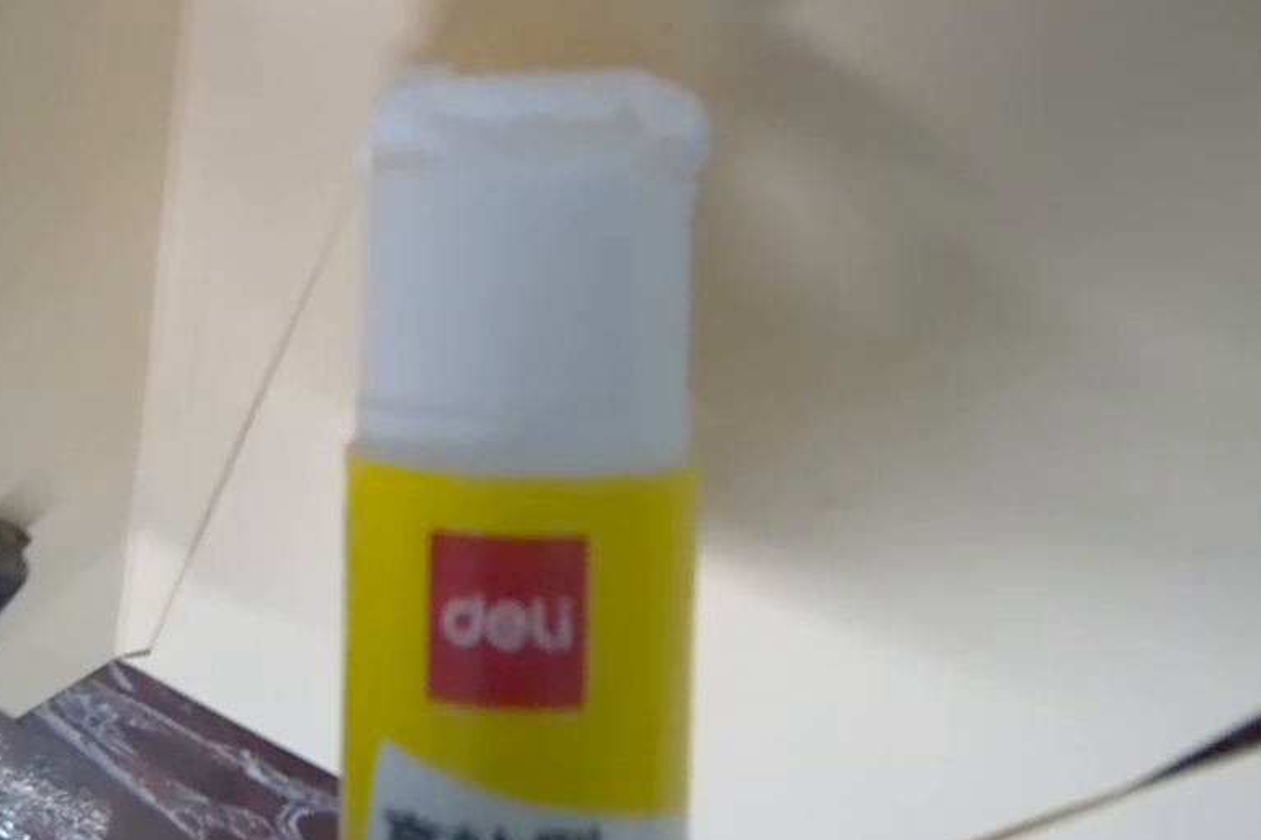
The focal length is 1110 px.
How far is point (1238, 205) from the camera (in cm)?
7.2
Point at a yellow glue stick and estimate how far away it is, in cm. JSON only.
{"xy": [519, 450], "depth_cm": 6.9}
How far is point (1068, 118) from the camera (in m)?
0.073
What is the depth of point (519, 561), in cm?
6.9
